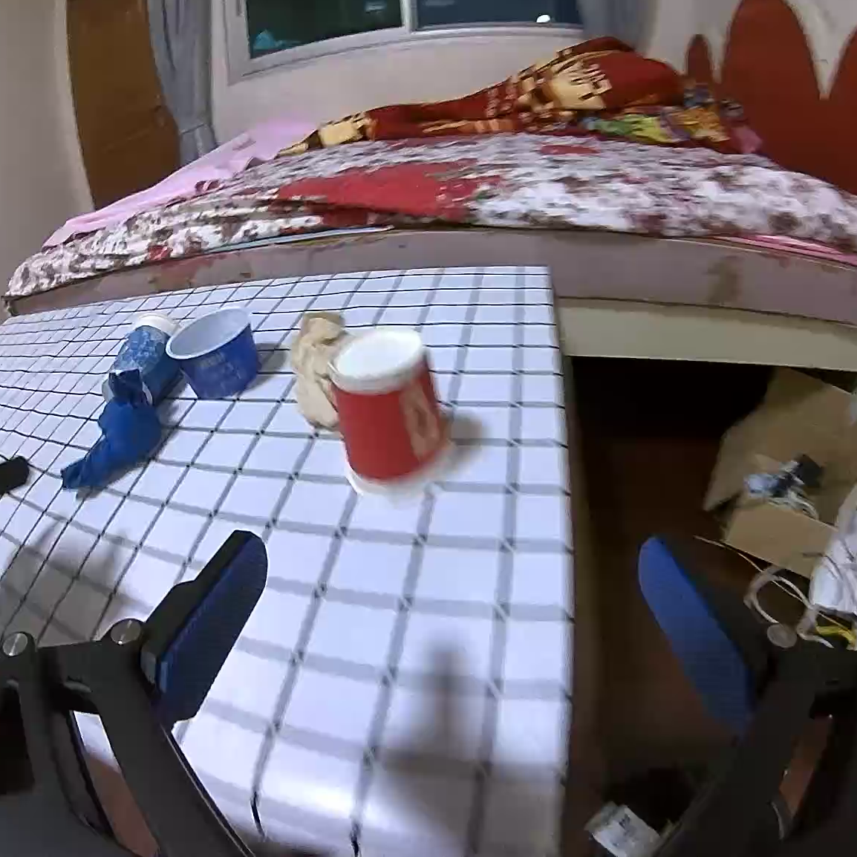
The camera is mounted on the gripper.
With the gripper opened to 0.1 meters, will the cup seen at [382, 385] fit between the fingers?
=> yes
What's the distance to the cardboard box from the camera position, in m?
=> 0.708
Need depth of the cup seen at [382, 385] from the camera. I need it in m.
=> 0.223
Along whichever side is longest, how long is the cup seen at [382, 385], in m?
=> 0.088
